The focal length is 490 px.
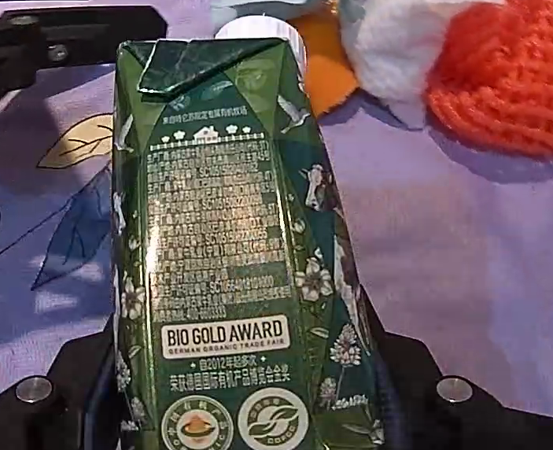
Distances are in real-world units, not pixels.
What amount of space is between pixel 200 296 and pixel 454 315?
0.102m

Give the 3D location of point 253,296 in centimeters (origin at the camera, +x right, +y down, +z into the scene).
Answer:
(-0.4, 1.3, 8.5)

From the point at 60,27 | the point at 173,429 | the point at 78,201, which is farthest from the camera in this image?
the point at 78,201

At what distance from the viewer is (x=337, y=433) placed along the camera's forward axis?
0.250 ft

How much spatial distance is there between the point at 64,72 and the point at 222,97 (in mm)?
173

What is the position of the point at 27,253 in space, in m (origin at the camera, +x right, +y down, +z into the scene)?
(-0.102, 0.014, 0.181)

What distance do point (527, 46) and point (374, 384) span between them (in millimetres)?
139

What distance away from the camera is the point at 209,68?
106mm

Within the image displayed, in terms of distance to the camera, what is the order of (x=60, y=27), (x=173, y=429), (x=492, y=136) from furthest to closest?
(x=492, y=136) > (x=60, y=27) > (x=173, y=429)

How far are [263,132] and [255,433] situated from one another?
0.193 feet

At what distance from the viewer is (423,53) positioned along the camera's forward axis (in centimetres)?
16.9

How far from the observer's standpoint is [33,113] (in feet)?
0.724

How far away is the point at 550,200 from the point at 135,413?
0.166 m

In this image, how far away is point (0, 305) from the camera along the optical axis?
0.555 ft

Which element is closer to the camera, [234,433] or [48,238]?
[234,433]

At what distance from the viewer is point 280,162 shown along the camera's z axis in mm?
96

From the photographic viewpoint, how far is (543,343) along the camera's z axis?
14.6 centimetres

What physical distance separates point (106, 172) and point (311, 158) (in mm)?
129

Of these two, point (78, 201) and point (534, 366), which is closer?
point (534, 366)

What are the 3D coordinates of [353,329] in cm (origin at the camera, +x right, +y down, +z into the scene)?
(1.4, 1.9, 8.4)

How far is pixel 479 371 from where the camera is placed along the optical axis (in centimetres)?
14.5

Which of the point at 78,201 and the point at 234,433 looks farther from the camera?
the point at 78,201

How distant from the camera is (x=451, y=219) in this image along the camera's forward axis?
171mm
